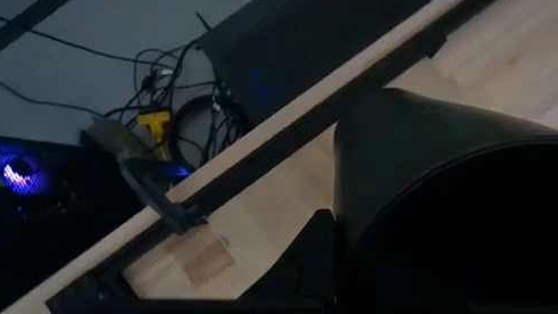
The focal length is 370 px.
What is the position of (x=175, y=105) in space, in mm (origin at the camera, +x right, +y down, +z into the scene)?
(-343, -172, 1263)

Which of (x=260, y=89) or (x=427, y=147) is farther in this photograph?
(x=260, y=89)

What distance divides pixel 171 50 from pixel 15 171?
0.68m

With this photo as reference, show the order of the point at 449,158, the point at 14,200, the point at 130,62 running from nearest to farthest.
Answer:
the point at 449,158 → the point at 14,200 → the point at 130,62

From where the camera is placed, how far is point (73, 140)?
1306 millimetres

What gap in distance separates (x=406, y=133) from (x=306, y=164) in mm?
153

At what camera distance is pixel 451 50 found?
0.40 metres

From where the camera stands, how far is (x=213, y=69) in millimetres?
1256

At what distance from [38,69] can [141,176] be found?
121.3 cm

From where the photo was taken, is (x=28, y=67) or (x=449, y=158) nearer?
(x=449, y=158)

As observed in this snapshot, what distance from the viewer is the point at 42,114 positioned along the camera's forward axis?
1325 mm

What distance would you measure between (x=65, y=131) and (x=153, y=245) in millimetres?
1095

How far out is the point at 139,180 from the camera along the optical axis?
386 mm

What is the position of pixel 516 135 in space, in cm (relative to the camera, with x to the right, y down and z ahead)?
(5.0, -0.4, 7.3)

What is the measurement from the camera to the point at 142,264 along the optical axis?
1.374 ft

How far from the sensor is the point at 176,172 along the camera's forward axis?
0.45 metres

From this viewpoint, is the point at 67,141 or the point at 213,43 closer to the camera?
the point at 213,43

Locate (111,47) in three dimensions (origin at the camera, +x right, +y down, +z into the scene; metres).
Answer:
(-0.570, -0.375, 1.311)

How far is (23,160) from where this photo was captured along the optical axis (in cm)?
78.0

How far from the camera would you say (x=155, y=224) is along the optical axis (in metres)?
0.41

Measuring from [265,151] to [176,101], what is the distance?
942 millimetres

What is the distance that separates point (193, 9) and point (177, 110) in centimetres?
35.4

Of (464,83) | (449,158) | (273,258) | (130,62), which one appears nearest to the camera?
(449,158)
